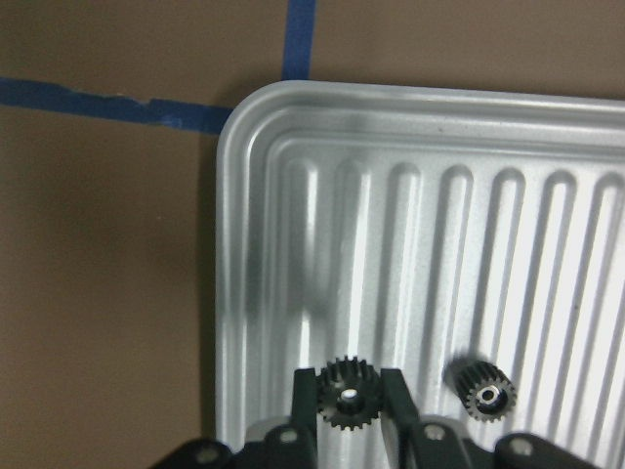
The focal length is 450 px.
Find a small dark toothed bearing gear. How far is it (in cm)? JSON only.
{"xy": [348, 383], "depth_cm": 14.6}
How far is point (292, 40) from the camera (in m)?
0.163
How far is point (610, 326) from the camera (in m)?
0.190
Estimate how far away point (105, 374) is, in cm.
19.0
